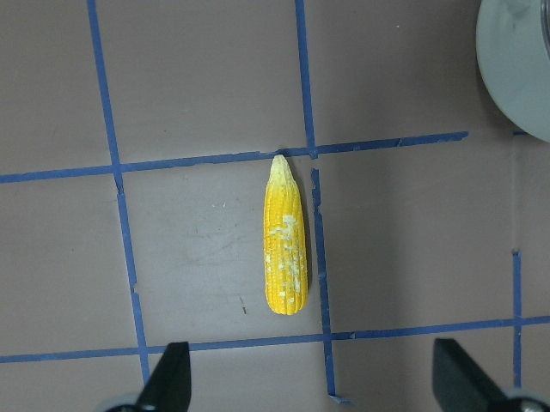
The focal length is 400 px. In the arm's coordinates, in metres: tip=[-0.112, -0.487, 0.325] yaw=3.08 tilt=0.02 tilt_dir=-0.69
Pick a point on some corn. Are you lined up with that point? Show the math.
Corn: pixel (285, 263)
Going straight down, the gripper lands at: (295, 234)
Offset right in the image: about -0.011 m
Offset up in the image: about -0.032 m
Image right, in the arm's axes = (cos(yaw), sin(yaw)) = (cos(3.08), sin(3.08)) = (-0.998, 0.062)
Image up, in the arm's axes = (-sin(yaw), cos(yaw)) = (-0.062, -0.998)
Move = offset right * image right + offset up * image up = -0.011 * (-0.998, 0.062) + (-0.032) * (-0.062, -0.998) = (0.013, 0.031) m
Target = tip + move = (-0.112, -0.487) + (0.013, 0.031) = (-0.099, -0.456) m
Distance to move = sqrt(0.013^2 + 0.031^2) = 0.034 m
Lined up (within 0.02 m)? 0.034 >= 0.02, so no
